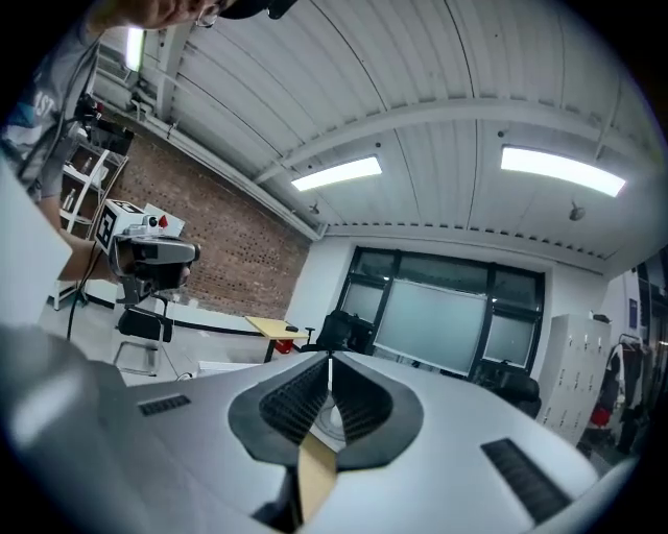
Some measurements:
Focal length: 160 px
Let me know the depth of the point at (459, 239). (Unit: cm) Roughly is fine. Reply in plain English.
Measured from the camera, the point at (459, 239) is 206 cm away.
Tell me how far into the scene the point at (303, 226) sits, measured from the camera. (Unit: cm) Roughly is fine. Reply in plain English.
The point at (303, 226) has a depth from the camera of 317 cm.
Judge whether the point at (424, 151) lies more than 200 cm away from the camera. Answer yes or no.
No.
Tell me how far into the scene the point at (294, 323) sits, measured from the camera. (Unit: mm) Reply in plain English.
The point at (294, 323) appears at a camera distance of 3389 mm.
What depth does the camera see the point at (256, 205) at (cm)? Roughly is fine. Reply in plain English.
From the viewpoint of this photo, the point at (256, 205) is 266 cm away.
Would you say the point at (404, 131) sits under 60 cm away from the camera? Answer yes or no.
No.
